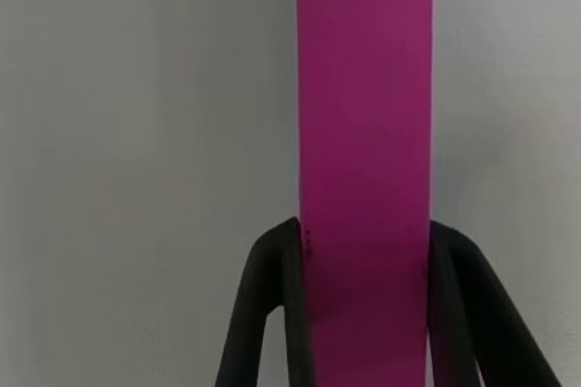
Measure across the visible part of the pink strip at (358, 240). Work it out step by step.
True span ≈ 1.9 cm
Edge pixels: (304, 240), (427, 240)
Apparent span = 427 - 304 = 123 px
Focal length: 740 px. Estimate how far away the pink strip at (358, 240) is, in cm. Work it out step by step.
Depth = focal length × true span / apparent span = 740 × 1.9 / 123 = 11.4 cm
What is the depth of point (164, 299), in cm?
14.2
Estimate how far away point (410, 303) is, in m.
0.12
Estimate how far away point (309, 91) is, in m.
0.11
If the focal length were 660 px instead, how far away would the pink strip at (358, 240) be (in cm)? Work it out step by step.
Depth = focal length × true span / apparent span = 660 × 1.9 / 123 = 10.2 cm
